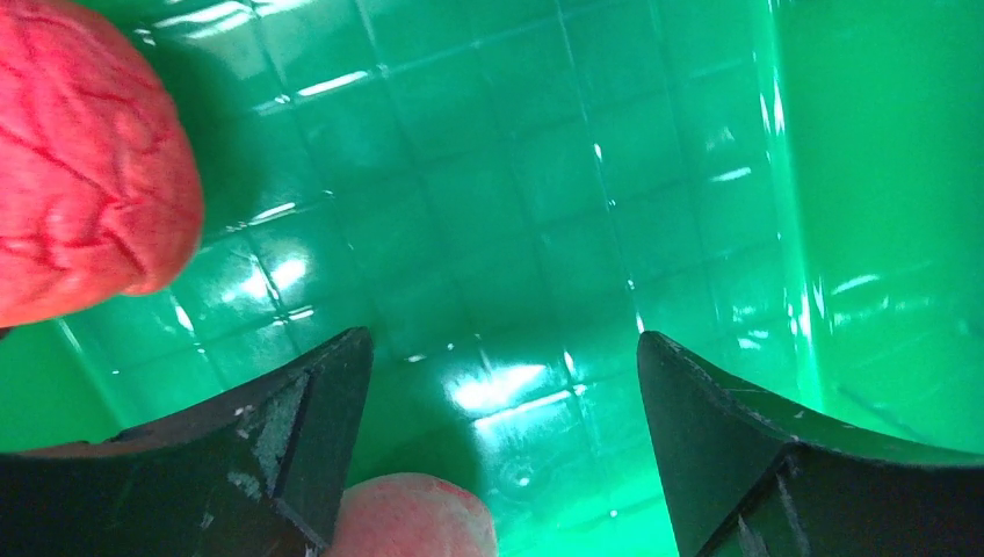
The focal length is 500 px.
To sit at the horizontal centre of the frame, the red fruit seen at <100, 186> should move right.
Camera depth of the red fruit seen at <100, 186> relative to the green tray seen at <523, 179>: closer.
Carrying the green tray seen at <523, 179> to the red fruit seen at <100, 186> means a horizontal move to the left in the frame.
